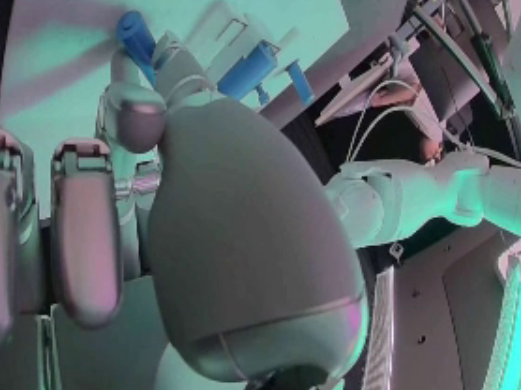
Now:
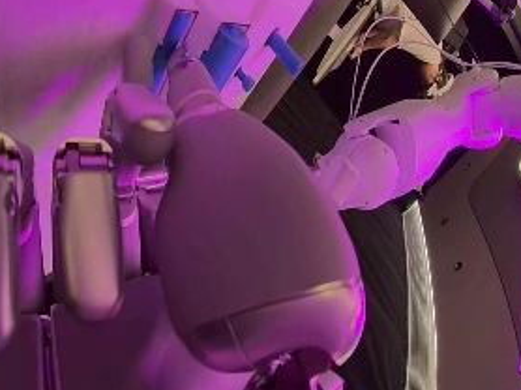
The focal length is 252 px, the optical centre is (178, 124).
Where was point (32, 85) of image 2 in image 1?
[111, 37]
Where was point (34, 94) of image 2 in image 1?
[109, 45]
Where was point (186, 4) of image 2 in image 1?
[239, 16]
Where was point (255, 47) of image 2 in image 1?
[278, 69]
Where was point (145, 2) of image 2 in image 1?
[209, 4]
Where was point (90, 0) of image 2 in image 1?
out of view
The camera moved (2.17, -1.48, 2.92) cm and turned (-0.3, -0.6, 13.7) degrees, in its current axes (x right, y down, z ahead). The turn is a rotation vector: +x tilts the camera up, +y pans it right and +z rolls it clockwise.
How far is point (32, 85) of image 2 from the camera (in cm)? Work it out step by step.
Match in image 1: (111, 37)
Lens distortion: too large to triangulate
Depth ~ 10.0 cm
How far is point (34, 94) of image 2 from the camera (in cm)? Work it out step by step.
Match in image 1: (109, 45)
Lens distortion: too large to triangulate
Depth ~ 10.4 cm
